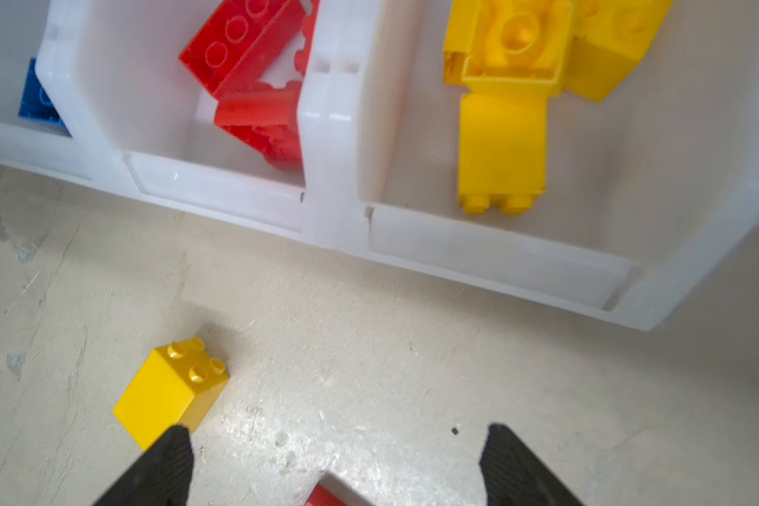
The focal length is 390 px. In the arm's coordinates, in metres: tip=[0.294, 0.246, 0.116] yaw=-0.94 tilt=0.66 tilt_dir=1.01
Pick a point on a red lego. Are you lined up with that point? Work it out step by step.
Red lego: pixel (253, 23)
Where the gripper would land if lowered vertically: (392, 369)
Gap right in the picture ≈ -0.066 m
Gap up in the picture ≈ 0.168 m
Picture right, in the arm's axes = (cos(yaw), sin(yaw)) = (cos(-0.94), sin(-0.94)) = (0.590, -0.808)
Picture up, in the arm's axes = (-sin(yaw), cos(yaw)) = (0.808, 0.590)
Move = gap right × picture right + gap up × picture up = -0.066 × (0.590, -0.808) + 0.168 × (0.808, 0.590) = (0.097, 0.152) m
New position = tip + move = (0.294, 0.246) + (0.097, 0.152) = (0.391, 0.398) m
Distance to move = √(0.097² + 0.152²) = 0.180 m
Lined up (within 0.02 m)? 0.180 ≥ 0.02, so no
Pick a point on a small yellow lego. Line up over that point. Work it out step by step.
Small yellow lego: pixel (177, 386)
Where the gripper would land if lowered vertically: (392, 369)
Gap right in the picture ≈ -0.099 m
Gap up in the picture ≈ -0.005 m
Picture right, in the arm's axes = (cos(yaw), sin(yaw)) = (cos(-0.94), sin(-0.94)) = (0.590, -0.808)
Picture up, in the arm's axes = (-sin(yaw), cos(yaw)) = (0.808, 0.590)
Move = gap right × picture right + gap up × picture up = -0.099 × (0.590, -0.808) + (-0.005) × (0.808, 0.590) = (-0.062, 0.077) m
New position = tip + move = (0.294, 0.246) + (-0.062, 0.077) = (0.232, 0.323) m
Distance to move = √((-0.062)² + 0.077²) = 0.099 m
Already lined up (within 0.02 m)? 0.099 ≥ 0.02, so no
